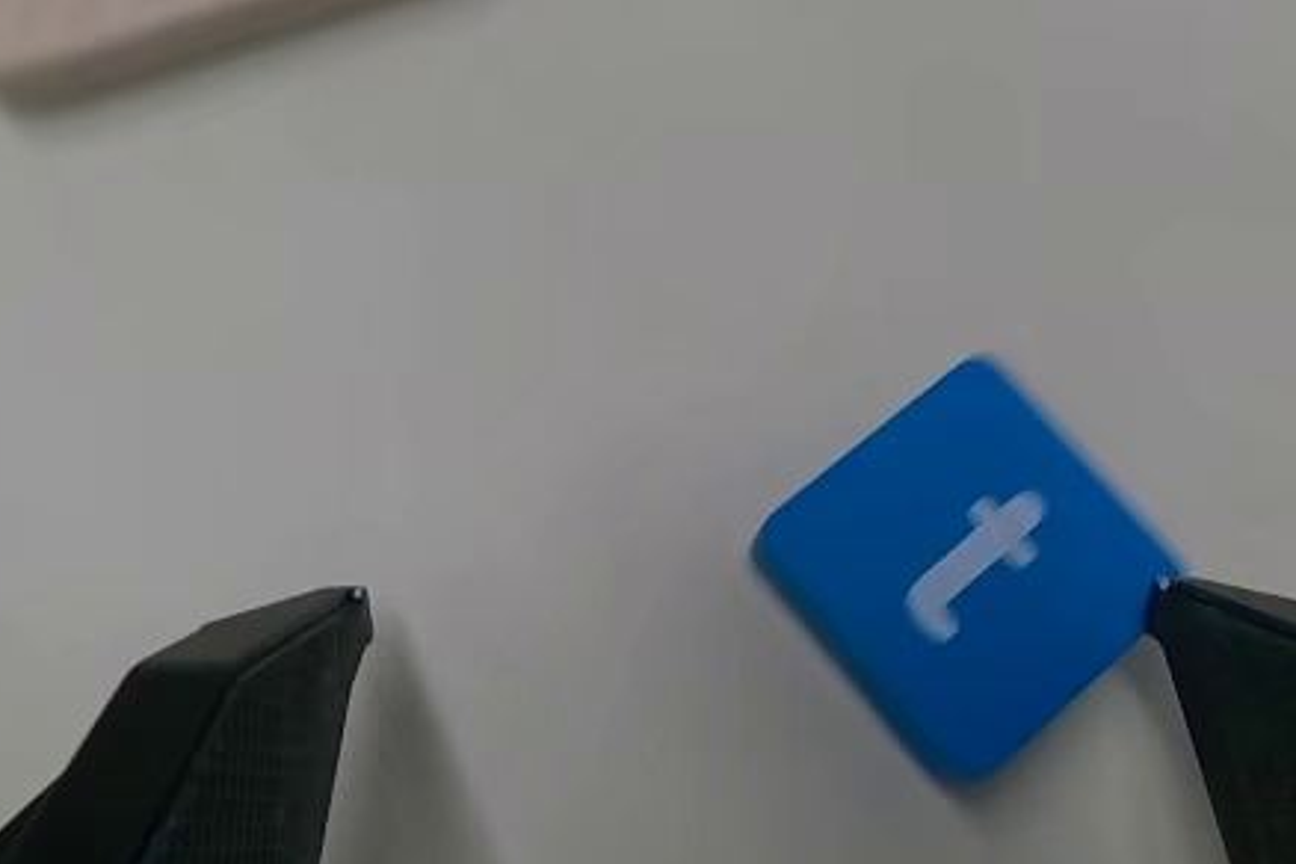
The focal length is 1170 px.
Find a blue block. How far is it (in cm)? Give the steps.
Location: (963, 560)
Endpoints: (855, 451), (1078, 692)
Apparent size = sqrt((1078 - 855)**2 + (692 - 451)**2) = 328 px
Actual size ~ 2.9 cm
Distance from the camera = focal length * actual size / apparent size = 1170 * 2.9 / 328 = 10.3 cm
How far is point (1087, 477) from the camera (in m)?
0.11
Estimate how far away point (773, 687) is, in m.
0.11
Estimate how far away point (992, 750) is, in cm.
10.3
